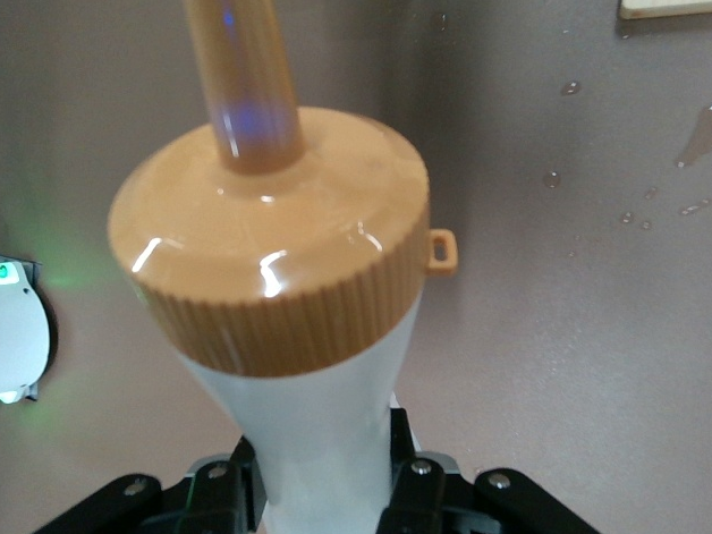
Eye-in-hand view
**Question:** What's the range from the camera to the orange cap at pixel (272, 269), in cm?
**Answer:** Somewhere near 5.9 centimetres.

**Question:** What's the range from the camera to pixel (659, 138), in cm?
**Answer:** Somewhere near 28.4 centimetres.

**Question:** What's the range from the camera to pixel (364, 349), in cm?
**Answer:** Somewhere near 7.0 centimetres.

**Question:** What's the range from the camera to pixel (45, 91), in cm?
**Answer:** Somewhere near 54.2 centimetres.

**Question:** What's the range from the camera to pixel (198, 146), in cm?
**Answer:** Somewhere near 7.2 centimetres.

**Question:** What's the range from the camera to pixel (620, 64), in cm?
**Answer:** Somewhere near 29.1 centimetres.

